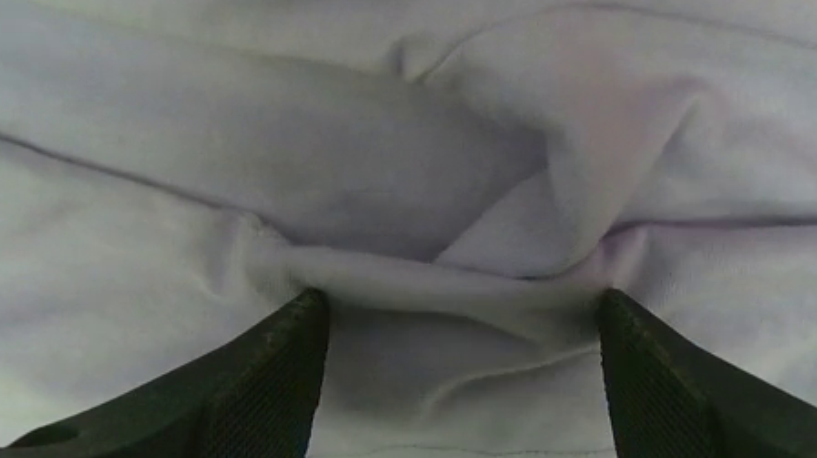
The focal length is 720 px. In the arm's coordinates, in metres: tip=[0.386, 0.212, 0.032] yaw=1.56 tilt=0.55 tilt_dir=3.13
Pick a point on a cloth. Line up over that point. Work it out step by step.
Cloth: pixel (461, 53)
Where the gripper would land: (462, 291)
Gap right in the picture ≈ 0.000 m
Gap up in the picture ≈ 0.051 m
Picture right, in the arm's axes = (cos(yaw), sin(yaw)) = (cos(1.56), sin(1.56)) = (0.011, 1.000)
Picture up, in the arm's axes = (-sin(yaw), cos(yaw)) = (-1.000, 0.011)
Move = gap right × picture right + gap up × picture up = 0.000 × (0.011, 1.000) + 0.051 × (-1.000, 0.011) = (-0.051, 0.001) m
Goal = tip + move = (0.386, 0.212) + (-0.051, 0.001) = (0.335, 0.213) m
Length of the move = √((-0.051)² + 0.001²) = 0.051 m
Already lined up (within 0.02 m)? 0.051 ≥ 0.02, so no
